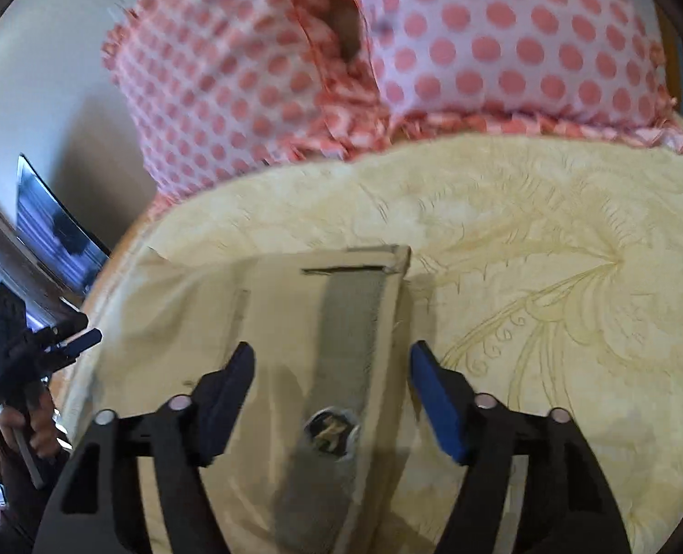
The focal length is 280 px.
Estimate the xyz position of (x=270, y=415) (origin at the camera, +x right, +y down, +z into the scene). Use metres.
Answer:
(-0.032, 0.063, 0.114)

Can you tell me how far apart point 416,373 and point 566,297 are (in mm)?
91

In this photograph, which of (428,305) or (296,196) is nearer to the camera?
(428,305)

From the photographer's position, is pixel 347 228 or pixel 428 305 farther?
pixel 347 228

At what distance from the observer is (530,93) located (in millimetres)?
182

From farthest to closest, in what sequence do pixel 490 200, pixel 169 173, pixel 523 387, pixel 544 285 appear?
pixel 169 173, pixel 490 200, pixel 544 285, pixel 523 387

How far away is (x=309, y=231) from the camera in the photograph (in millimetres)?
226

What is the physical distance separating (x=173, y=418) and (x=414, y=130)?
0.300m

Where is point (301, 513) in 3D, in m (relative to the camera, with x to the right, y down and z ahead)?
(-0.016, 0.098, 0.085)

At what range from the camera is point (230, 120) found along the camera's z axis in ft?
1.059

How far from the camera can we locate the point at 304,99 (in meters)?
0.297

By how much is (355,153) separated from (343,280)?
194 millimetres

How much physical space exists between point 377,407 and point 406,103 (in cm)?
29.2

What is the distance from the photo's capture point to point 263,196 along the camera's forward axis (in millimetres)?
302

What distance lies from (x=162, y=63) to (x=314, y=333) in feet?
1.576

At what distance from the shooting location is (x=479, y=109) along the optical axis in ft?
0.738

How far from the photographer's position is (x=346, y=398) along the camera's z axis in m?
0.105

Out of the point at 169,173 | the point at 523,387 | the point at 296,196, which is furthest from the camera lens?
the point at 169,173

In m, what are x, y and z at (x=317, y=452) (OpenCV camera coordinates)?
(-0.009, 0.070, 0.097)

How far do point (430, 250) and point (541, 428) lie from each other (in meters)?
0.123

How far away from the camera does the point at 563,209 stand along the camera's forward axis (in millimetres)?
141

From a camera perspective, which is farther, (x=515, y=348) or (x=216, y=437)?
(x=515, y=348)

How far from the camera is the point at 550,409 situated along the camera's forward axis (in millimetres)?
86
